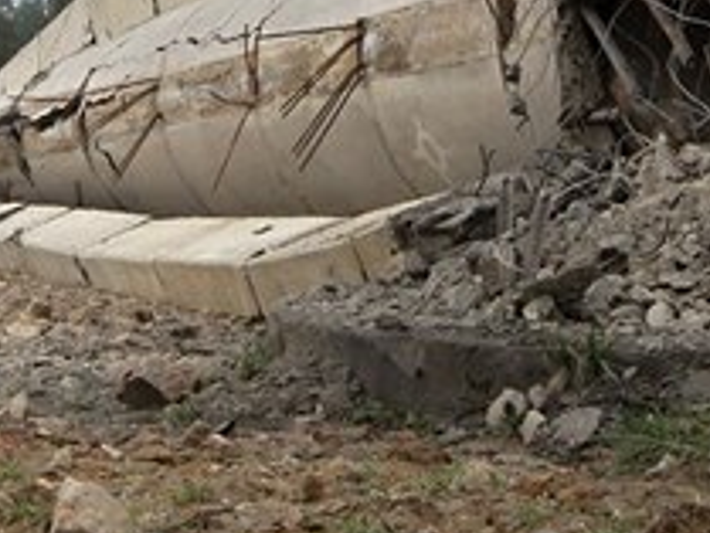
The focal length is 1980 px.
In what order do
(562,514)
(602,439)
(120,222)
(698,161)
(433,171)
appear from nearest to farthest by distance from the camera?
(562,514) < (602,439) < (698,161) < (433,171) < (120,222)

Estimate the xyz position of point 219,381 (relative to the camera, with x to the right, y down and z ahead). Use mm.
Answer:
(-560, 475, 8281)

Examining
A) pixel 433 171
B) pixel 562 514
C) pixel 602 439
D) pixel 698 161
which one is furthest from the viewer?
pixel 433 171

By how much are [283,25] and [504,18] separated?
2.81 m

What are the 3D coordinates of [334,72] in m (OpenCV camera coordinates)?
(-0.11, -1.08, 11.07)

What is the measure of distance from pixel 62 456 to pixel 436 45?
4.04 metres

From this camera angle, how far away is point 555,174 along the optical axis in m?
8.85

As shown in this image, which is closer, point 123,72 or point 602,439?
point 602,439

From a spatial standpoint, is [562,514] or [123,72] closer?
[562,514]

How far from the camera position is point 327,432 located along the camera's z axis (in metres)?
7.27

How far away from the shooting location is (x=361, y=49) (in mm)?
10808

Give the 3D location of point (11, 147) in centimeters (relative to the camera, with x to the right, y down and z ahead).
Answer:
(-279, -97, 1625)

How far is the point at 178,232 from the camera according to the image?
474 inches

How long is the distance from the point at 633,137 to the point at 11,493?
4.14 metres

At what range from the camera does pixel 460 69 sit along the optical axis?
9.79m

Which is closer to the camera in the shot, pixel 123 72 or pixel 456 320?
pixel 456 320

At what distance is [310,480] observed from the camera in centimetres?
603

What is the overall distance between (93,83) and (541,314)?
28.0 feet

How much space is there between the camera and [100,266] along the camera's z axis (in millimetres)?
12249

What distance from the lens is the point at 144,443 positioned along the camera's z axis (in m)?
7.04

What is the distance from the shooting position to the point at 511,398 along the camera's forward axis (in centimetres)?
700

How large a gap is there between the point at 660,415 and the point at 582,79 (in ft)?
9.28

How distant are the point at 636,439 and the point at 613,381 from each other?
48 centimetres
